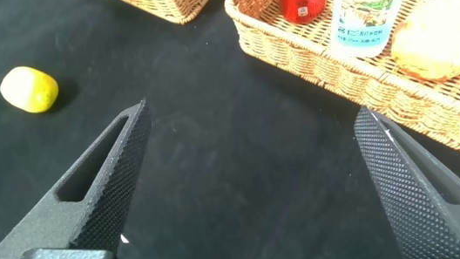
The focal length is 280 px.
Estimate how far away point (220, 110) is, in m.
0.34
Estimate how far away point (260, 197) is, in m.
0.29
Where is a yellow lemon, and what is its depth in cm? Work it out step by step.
Location: (29, 89)
Opposite edges: (4, 78), (54, 100)
Span in the image = sqrt((54 - 4)**2 + (100 - 78)**2) = 55 px
Actual span ~ 7.5 cm
Depth = focal length * actual span / span in the image = 280 * 7.5 / 55 = 38.2 cm
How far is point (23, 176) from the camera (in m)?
0.39
